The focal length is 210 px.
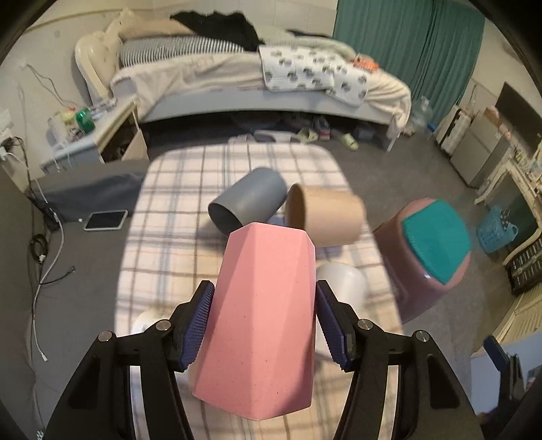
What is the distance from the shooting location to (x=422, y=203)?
44.4 cm

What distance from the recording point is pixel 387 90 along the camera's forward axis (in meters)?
0.945

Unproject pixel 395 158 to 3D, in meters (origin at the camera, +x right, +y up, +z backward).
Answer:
(1.089, 0.605, -1.392)

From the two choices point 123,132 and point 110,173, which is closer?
point 110,173

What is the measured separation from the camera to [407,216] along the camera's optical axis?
0.407m

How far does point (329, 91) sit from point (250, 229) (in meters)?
1.250

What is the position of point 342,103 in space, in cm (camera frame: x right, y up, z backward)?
(49.4, 80.4, -105.2)

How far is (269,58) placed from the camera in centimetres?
83.6

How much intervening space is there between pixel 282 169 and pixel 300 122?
116.6 centimetres

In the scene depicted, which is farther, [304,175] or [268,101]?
[268,101]

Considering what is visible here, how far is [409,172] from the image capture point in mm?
1315

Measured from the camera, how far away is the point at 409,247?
36.7 cm

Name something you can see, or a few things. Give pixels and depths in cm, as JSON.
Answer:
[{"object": "grey cup", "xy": [247, 206], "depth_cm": 25.1}, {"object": "tan cup", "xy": [328, 216], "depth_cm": 23.6}, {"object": "white cup", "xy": [342, 281], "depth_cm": 20.0}, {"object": "plaid cloth", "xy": [169, 243], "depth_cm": 28.4}, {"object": "pink cup", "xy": [264, 318], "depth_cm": 9.1}]

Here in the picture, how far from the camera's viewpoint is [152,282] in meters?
0.249

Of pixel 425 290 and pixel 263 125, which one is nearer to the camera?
pixel 425 290

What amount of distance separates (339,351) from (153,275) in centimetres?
26.1

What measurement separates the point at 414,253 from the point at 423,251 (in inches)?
1.19

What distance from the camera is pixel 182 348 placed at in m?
0.063
